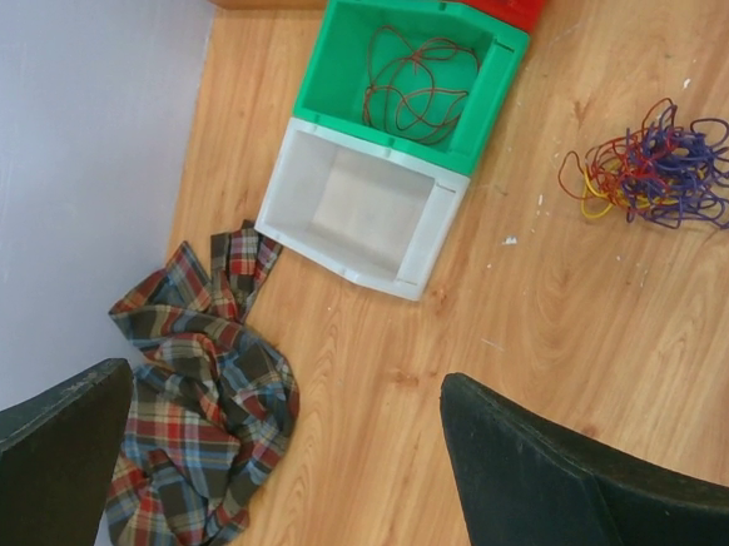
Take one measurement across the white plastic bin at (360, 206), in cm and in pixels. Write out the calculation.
Real size ≈ 18.5 cm
Edge pixels: (270, 179), (442, 241)
Size in pixels = sqrt((442 - 270)^2 + (241 - 179)^2) = 183 px
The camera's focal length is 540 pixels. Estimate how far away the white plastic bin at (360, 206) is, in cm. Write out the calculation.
Distance = focal length * real size / size in pixels = 540 * 18.5 / 183 = 54.6 cm
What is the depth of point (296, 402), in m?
0.637
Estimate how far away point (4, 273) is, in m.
0.640
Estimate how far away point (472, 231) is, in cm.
50.0
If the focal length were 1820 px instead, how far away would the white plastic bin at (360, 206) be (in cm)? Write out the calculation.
Distance = focal length * real size / size in pixels = 1820 * 18.5 / 183 = 184.0 cm
